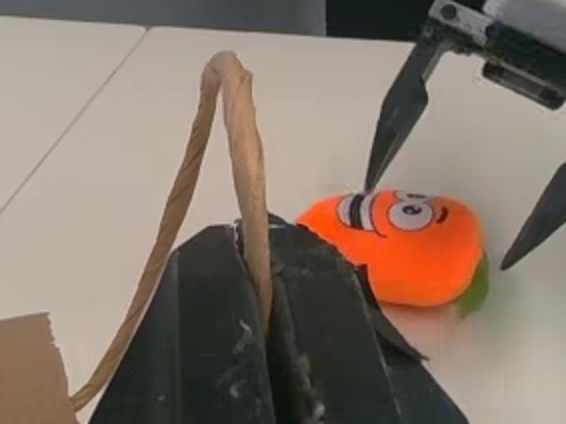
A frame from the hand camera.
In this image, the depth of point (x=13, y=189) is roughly 46 cm.
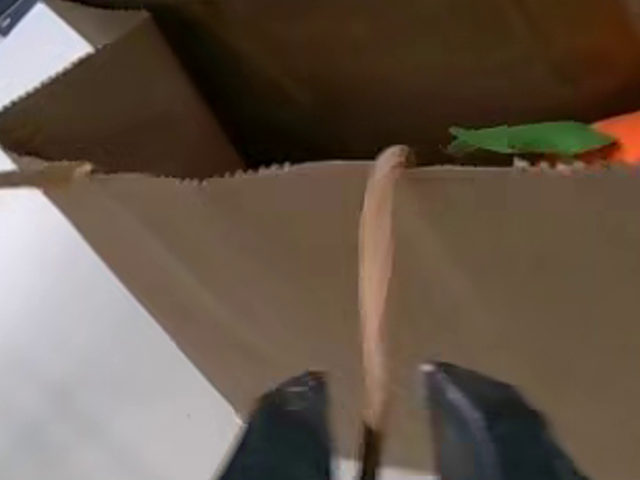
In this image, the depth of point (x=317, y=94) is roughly 28 cm.
